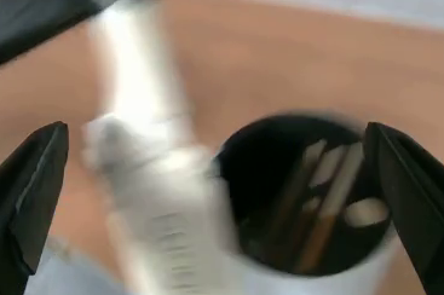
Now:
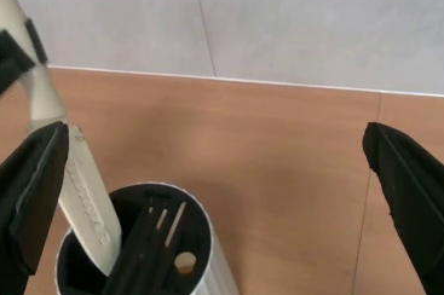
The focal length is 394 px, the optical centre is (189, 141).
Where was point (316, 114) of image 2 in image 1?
out of view
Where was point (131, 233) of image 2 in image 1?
[290, 175]
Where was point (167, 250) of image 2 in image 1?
[340, 197]
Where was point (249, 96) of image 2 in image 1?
[391, 37]
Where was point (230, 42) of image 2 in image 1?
out of view
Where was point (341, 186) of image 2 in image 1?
out of view
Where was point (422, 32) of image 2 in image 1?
out of view
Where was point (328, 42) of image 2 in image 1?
out of view
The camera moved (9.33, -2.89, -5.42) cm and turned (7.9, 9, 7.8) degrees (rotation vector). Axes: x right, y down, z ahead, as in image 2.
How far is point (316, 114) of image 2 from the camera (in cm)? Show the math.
Match in image 1: out of view, so can't triangulate
Depth by eye ≈ 71.3 cm
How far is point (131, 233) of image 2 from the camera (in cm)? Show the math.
Match in image 1: (290, 175)
Lens distortion: small
Without the rotation = (290, 175) rotated by (-7.9, -9, -7.8) degrees = (235, 219)
Shift in x = 235 − 131 = 104 px
Pixels from centre = 235 − 189 = 46 px
Depth = (focal length × move right − pixels from centre × move ahead) / shift = (394 × 9.33 − 46 × (-5.42)) / 104 = (3676.02 − (-249.32)) / 104 = 3925.34 / 104 = 37.7 cm
